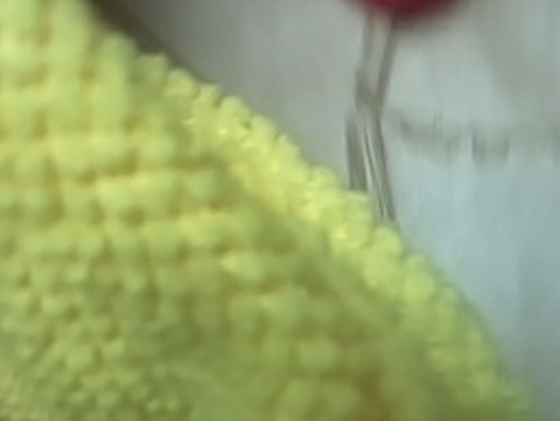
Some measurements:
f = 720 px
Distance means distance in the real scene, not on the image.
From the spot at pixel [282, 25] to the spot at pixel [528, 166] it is 62 millimeters.
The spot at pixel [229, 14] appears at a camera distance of 170 millimeters.
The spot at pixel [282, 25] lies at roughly 166 millimeters from the camera.
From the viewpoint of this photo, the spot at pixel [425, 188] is 155 millimeters away.
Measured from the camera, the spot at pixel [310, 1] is 165 millimeters away.
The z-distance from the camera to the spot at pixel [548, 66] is 152 millimeters.
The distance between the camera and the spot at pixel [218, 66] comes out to 169 millimeters.
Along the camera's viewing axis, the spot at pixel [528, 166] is 150 millimeters out.
